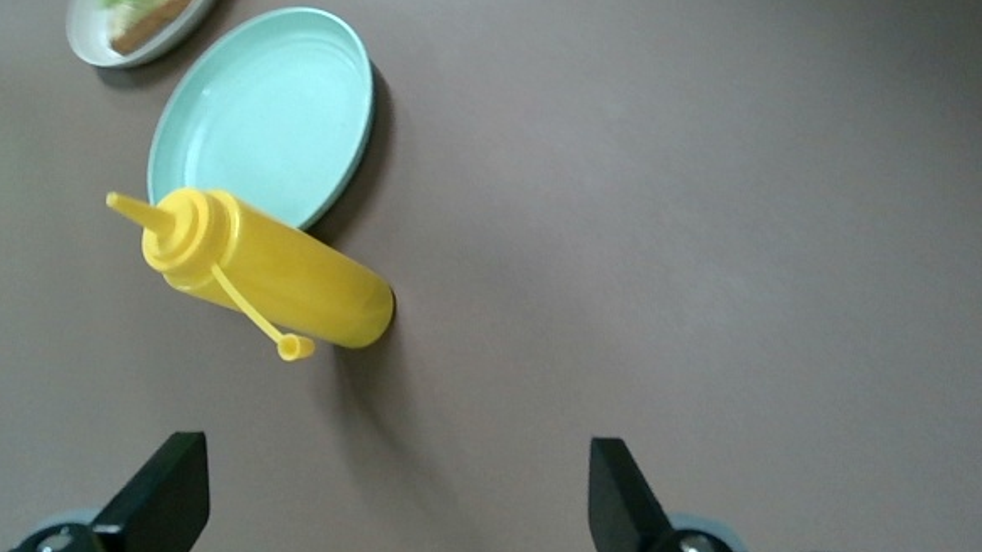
### Which thirds line would the bottle @ <219, 249> have to cross the centre of the frame to reach: left or right?
Right

### Is the statement 'the bottle @ <219, 249> is to the right of the gripper, as the camera sees it' true or false?
False

